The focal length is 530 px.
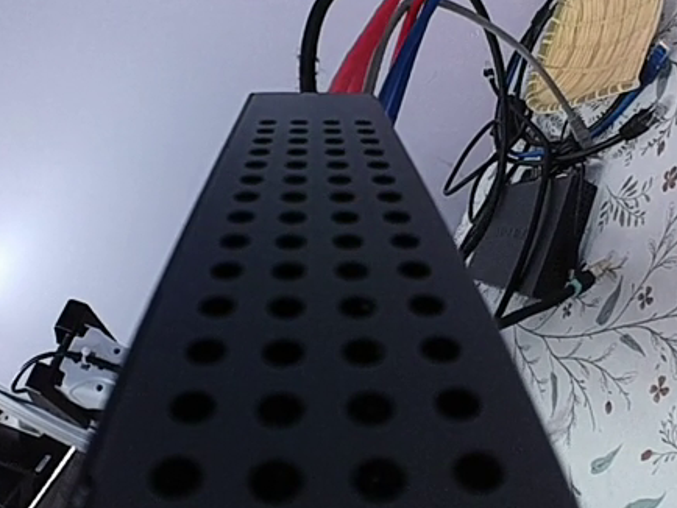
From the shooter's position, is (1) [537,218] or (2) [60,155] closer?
(1) [537,218]

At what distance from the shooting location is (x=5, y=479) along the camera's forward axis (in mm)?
4208

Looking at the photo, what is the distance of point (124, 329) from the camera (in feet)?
2.624

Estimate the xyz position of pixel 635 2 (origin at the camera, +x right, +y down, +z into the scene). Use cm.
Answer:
(25.0, -20.3, 35.9)

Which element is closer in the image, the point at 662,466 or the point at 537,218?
the point at 662,466

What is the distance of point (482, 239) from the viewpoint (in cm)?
53.3

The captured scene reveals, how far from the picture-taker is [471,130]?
2.386 feet

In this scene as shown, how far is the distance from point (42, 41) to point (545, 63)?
0.702 metres

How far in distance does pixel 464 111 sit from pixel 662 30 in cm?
38.8

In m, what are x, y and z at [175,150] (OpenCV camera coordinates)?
(-0.234, -0.148, 0.730)

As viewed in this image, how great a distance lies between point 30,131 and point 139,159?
194 mm

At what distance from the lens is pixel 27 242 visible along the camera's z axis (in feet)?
2.485

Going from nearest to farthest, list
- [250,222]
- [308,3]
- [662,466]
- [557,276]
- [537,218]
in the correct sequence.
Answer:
[250,222]
[662,466]
[557,276]
[537,218]
[308,3]

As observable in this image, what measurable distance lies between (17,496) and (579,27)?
5884 mm

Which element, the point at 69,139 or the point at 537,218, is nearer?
the point at 537,218

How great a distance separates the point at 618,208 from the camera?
349 mm

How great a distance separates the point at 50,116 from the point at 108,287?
28.3 centimetres

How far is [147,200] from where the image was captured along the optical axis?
747mm

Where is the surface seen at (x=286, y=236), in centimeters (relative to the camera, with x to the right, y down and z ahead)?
(-0.6, -0.2, 6.2)

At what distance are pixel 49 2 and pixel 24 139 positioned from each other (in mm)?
219

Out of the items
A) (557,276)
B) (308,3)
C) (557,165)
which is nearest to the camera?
(557,276)

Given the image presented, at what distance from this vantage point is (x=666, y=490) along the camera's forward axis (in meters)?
0.210

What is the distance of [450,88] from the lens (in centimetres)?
71.4
